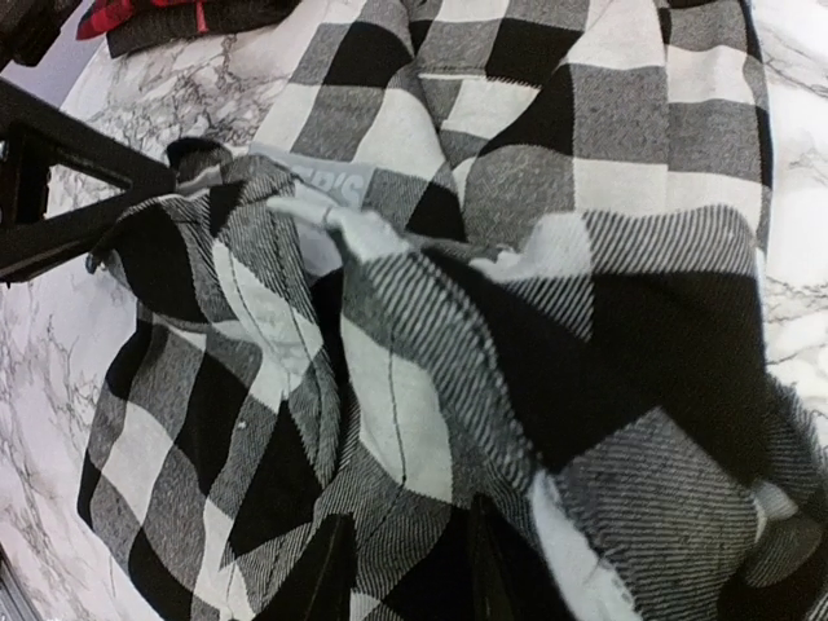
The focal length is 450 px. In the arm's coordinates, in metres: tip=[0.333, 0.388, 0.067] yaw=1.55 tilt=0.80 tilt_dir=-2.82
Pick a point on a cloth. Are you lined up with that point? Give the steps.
Cloth: pixel (531, 339)
Where the gripper would land if lowered vertically: (429, 518)
Gap right in the image ≈ 0.030 m
Gap up in the image ≈ 0.042 m
Image right, in the arm's axes = (cos(yaw), sin(yaw)) = (cos(1.55), sin(1.55)) = (0.021, 1.000)
Image up, in the arm's axes = (-sin(yaw), cos(yaw)) = (-1.000, 0.021)
Move = gap right × image right + gap up × image up = 0.030 × (0.021, 1.000) + 0.042 × (-1.000, 0.021) = (-0.041, 0.031) m
New position = tip + move = (0.333, 0.388) + (-0.041, 0.031) = (0.292, 0.419) m
Distance to move = √((-0.041)² + 0.031²) = 0.051 m
Lined up (within 0.02 m)? 0.051 ≥ 0.02, so no
